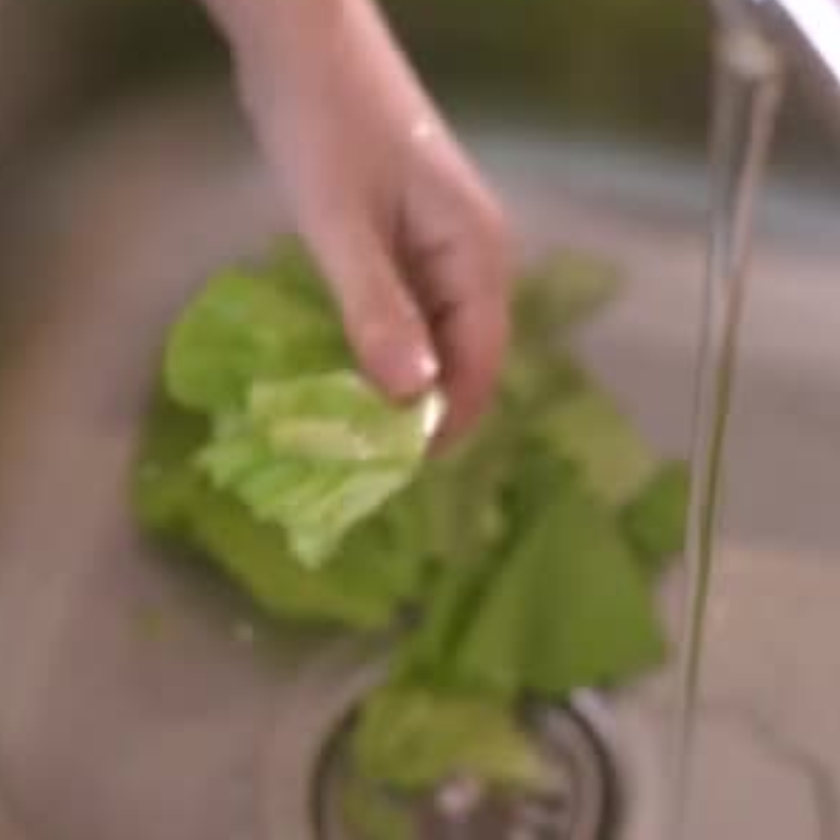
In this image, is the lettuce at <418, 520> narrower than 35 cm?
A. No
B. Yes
B
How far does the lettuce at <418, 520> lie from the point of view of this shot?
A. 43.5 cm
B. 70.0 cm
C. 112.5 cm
C
